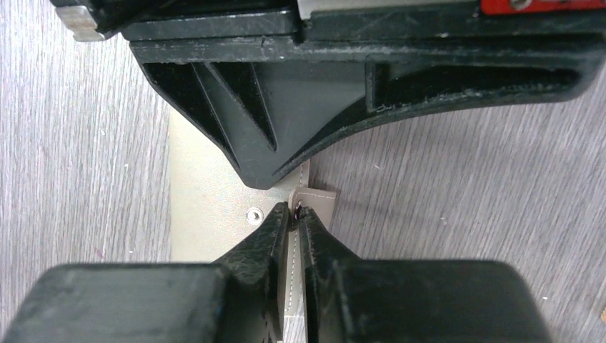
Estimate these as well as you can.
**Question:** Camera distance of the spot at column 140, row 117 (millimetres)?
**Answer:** 179 mm

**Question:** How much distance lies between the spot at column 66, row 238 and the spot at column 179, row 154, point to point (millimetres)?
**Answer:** 111 mm

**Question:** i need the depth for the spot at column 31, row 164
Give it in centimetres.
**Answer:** 19.3 cm

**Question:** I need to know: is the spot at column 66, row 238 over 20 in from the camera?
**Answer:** no

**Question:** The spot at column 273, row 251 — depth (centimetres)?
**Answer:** 9.0 cm

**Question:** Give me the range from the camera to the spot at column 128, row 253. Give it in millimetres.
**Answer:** 197 mm

